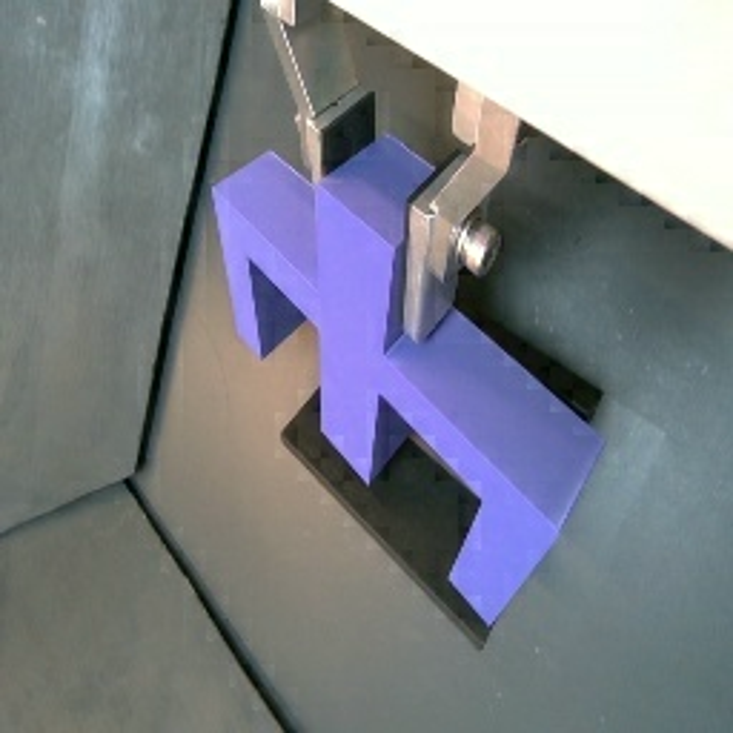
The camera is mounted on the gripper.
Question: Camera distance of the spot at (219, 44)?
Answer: 11.0 in.

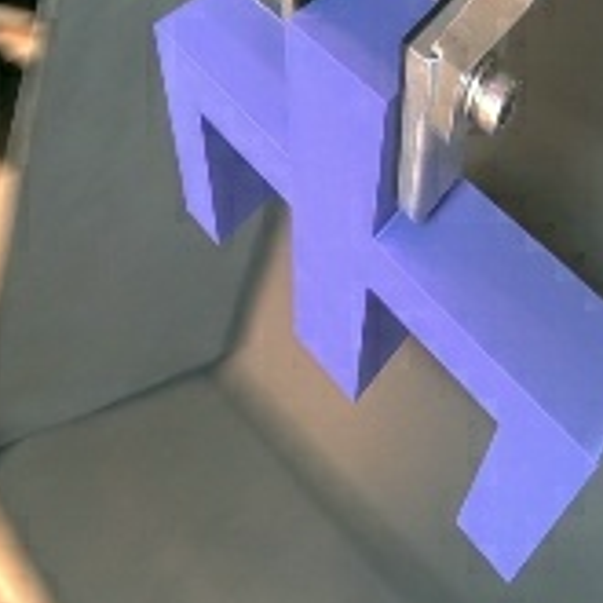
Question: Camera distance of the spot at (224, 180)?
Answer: 8.2 in.

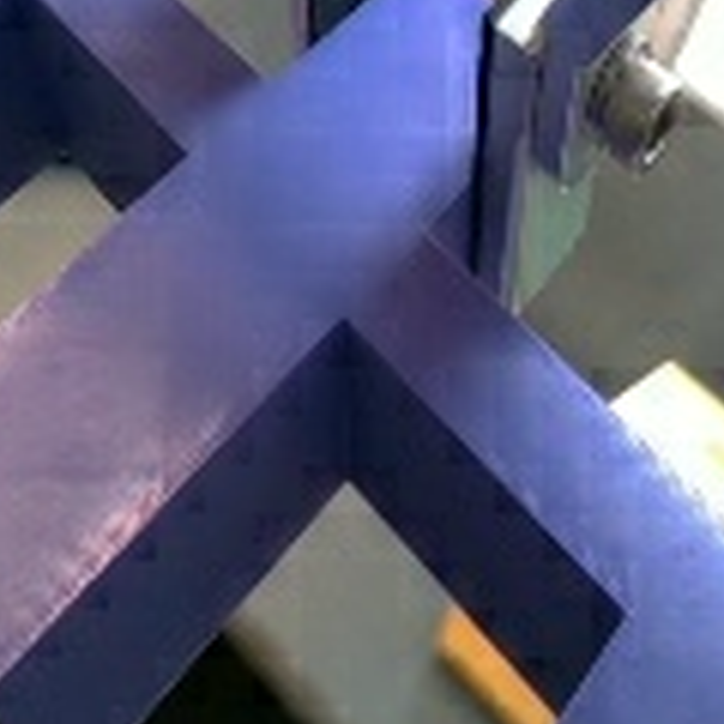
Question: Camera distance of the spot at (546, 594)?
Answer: 4.2 in.

